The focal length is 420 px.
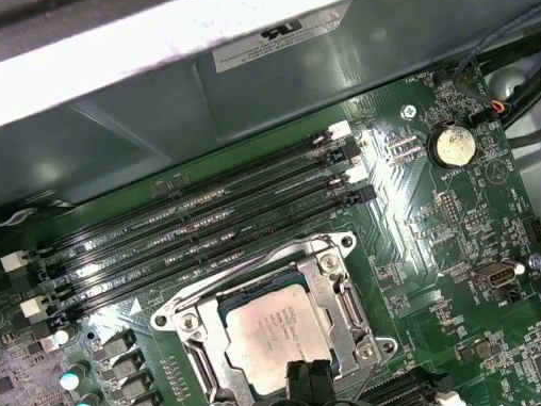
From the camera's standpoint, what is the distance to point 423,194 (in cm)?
20.6

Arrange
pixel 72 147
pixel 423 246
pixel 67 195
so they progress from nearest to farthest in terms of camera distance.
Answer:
pixel 72 147, pixel 67 195, pixel 423 246

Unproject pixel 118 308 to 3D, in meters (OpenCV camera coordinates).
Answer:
(-0.070, 0.048, 0.194)

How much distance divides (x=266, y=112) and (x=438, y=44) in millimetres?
73

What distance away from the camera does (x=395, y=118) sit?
0.205 metres

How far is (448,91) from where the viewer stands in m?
0.207

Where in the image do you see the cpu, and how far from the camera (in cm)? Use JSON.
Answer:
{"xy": [276, 336], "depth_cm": 19.2}

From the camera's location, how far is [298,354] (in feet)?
0.633

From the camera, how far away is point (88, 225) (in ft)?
0.632

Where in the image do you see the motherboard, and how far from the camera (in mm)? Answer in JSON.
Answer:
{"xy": [456, 260], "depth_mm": 207}

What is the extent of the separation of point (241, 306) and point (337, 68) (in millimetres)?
111

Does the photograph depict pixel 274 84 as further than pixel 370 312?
No

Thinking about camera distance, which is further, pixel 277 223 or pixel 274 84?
pixel 277 223

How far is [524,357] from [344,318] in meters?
0.100

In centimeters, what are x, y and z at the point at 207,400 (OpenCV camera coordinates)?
(-2.9, 9.1, 19.3)

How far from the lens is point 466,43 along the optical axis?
0.186m

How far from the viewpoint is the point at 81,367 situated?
193 mm

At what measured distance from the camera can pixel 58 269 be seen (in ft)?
0.617

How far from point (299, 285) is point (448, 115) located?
11.1cm
